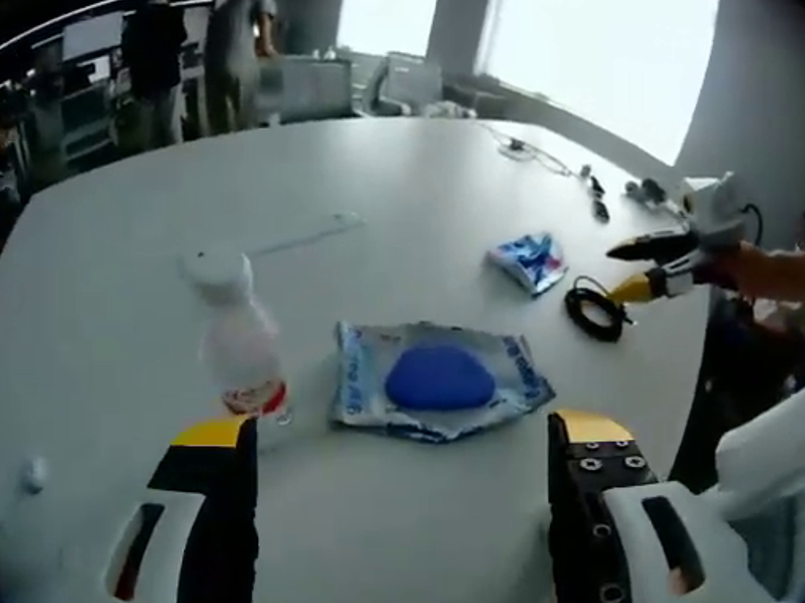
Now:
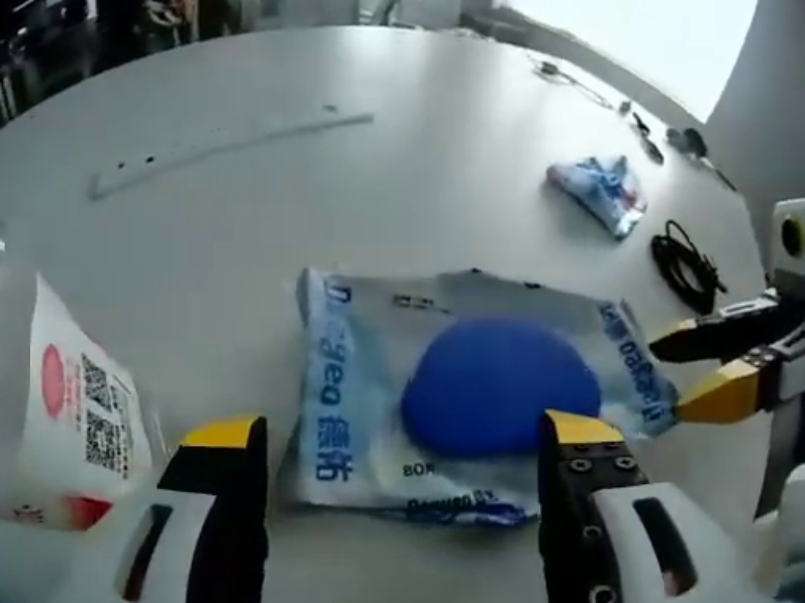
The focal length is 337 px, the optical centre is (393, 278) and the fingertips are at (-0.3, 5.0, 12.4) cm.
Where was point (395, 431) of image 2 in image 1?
[382, 394]
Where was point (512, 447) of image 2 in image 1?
[441, 406]
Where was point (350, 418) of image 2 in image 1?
[361, 387]
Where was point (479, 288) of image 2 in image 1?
[426, 331]
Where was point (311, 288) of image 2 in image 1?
[342, 330]
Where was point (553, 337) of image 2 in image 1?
[468, 355]
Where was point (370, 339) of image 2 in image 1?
[370, 354]
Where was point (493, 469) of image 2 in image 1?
[431, 415]
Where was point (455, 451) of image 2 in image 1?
[411, 405]
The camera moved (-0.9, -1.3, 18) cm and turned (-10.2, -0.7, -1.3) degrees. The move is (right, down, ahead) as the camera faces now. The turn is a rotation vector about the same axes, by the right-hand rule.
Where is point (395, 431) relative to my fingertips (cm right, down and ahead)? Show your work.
Match in image 1: (382, 394)
Lens distortion: small
Without the rotation = (382, 394) rotated by (10.2, 0.7, 1.3) degrees = (385, 330)
Disparity in y = 330 − 431 = -101 px
Pixels from centre = 330 − 278 = 52 px
Depth = (focal length × move down − pixels from centre × move ahead) ÷ disparity = (337 × (-1.3) − 52 × 18) ÷ (-101) = (-438.1 − 936) ÷ (-101) = -1374.1 ÷ (-101) = 13.6 cm
Right of the camera ≈ 0.1 cm
Down from the camera ≈ 6.7 cm
Offset = (right, down, depth) − fingertips = (0.1, 6.7, 13.6) − (-0.3, 5.0, 12.4) = (0.4, 1.7, 1.2) cm
Between the fingers? maybe
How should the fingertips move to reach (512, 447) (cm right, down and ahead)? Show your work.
Match in image 1: (441, 406)
Lens distortion: too large to triangulate
Estimated depth ≈ 13.5 cm
Right of the camera ≈ 5.5 cm
Down from the camera ≈ 7.8 cm
Offset = (right, down, depth) − fingertips = (5.5, 7.8, 13.5) − (-0.3, 5.0, 12.4) = (5.8, 2.8, 1.1) cm
Between the fingers? no
